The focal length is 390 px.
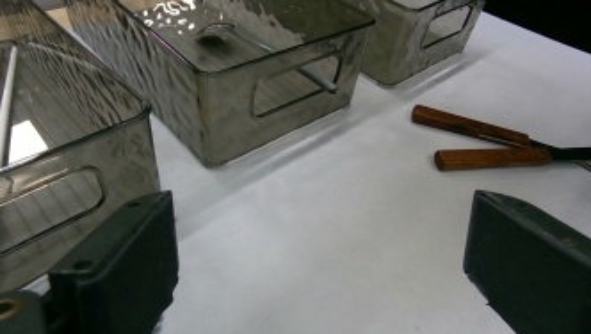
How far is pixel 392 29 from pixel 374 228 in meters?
0.18

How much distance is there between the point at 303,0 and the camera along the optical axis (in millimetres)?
342

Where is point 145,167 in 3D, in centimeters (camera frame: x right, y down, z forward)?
(-8.1, 0.1, 20.6)

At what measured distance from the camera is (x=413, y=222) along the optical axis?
256 mm

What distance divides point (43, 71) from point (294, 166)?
0.23 metres

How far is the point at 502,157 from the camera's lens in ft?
0.99

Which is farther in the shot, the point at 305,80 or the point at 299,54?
the point at 305,80

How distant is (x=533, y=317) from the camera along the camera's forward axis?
0.248 ft

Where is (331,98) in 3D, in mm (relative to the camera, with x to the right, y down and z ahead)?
(30, -55, 317)

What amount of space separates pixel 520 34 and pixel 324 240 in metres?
0.44

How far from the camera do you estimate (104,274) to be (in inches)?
2.40

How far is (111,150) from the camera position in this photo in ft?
0.60

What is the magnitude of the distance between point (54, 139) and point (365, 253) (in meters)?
0.23

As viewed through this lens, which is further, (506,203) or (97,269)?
(506,203)

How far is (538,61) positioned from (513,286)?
0.47 metres

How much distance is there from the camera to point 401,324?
203mm

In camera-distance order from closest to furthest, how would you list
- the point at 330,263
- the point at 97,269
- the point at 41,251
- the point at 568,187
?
the point at 97,269, the point at 41,251, the point at 330,263, the point at 568,187

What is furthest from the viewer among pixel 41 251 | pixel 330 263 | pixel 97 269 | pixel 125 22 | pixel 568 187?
pixel 568 187

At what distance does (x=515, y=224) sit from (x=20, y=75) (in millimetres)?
370

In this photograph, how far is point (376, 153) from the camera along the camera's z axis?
303 mm

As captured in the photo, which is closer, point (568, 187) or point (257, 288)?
point (257, 288)

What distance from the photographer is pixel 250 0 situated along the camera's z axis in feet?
1.31

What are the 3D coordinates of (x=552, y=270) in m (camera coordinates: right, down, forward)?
(0.048, 0.019, 0.071)
